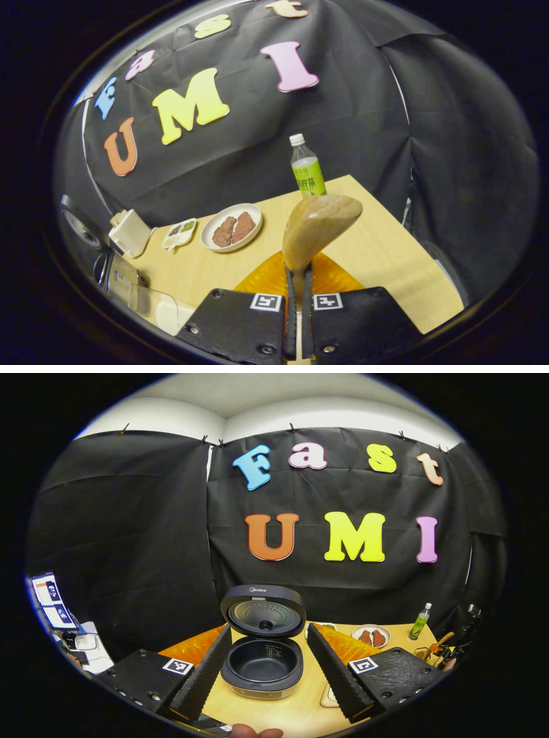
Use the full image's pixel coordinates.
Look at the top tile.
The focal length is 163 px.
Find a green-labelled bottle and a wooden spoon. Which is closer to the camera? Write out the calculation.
Green-labelled bottle: pixel (306, 170), depth ≈ 33.2 cm
Wooden spoon: pixel (315, 228), depth ≈ 8.1 cm
Depths: 8.1 < 33.2
Closer to the camera: wooden spoon
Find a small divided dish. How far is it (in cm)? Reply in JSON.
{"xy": [179, 234], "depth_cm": 45.0}
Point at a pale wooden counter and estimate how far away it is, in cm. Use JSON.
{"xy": [376, 253], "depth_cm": 23.0}
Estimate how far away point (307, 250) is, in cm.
9.2
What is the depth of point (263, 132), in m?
0.593
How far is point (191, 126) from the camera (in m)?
0.545
